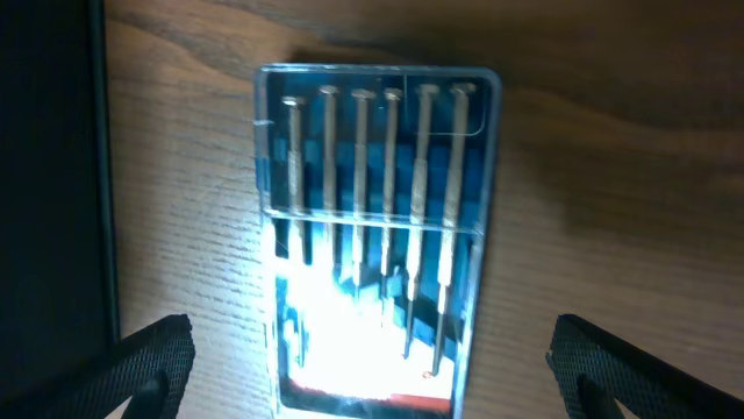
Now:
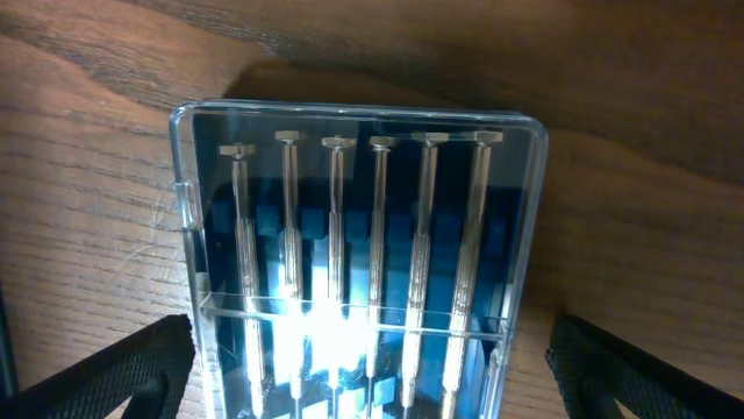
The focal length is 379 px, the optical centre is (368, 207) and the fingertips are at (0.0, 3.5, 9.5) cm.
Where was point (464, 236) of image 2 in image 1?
[450, 162]
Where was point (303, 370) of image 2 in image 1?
[335, 261]
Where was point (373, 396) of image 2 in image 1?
[386, 289]
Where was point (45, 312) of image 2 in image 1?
[144, 235]
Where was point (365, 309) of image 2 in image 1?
[381, 215]
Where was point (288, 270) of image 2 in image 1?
[326, 187]
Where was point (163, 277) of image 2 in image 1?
[232, 205]
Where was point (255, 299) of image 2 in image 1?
[300, 210]
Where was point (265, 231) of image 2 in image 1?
[310, 159]
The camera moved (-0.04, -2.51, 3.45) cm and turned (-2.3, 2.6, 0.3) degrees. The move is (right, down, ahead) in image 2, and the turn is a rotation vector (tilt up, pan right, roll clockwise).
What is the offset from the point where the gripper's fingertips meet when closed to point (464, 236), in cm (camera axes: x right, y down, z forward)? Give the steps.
In image 1: (450, 162)
Lens distortion: small
Without the rotation = (450, 162) rotated by (2.3, -2.6, -0.3) degrees = (432, 147)
Parallax in y = 147 − 236 = -89 px
Pixels from centre = 147 − 207 = -60 px
Depth = (focal length × move down − pixels from centre × move ahead) / parallax = (379 × (-2.51) − (-60) × 3.45) / (-89) = (-951.29 − (-207)) / (-89) = -744.29 / (-89) = 8.4 cm
Right of the camera = (x − centre x) × depth / focal length = (464 − 368) × 8.4 / 379 = 2.1 cm
Down from the camera = (y − centre y) × depth / focal length = (236 − 207) × 8.4 / 379 = 0.6 cm
Offset = (right, down, depth) − fingertips = (2.1, 0.6, 8.4) − (0.0, 3.5, 9.5) = (2.1, -2.9, -1.1) cm
Between the fingers? no
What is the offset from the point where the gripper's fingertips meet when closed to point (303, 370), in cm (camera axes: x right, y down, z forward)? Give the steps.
In image 1: (335, 261)
Lens distortion: small
Without the rotation = (335, 261) rotated by (2.3, -2.6, -0.3) degrees = (318, 246)
Parallax in y = 246 − 370 = -124 px
Pixels from centre = 246 − 207 = 39 px
Depth = (focal length × move down − pixels from centre × move ahead) / parallax = (379 × (-2.51) − 39 × 3.45) / (-124) = (-951.29 − 134.55) / (-124) = -1085.84 / (-124) = 8.8 cm
Right of the camera = (x − centre x) × depth / focal length = (303 − 368) × 8.8 / 379 = -1.5 cm
Down from the camera = (y − centre y) × depth / focal length = (370 − 207) × 8.8 / 379 = 3.8 cm
Offset = (right, down, depth) − fingertips = (-1.5, 3.8, 8.8) − (0.0, 3.5, 9.5) = (-1.5, 0.3, -0.7) cm
Between the fingers? yes
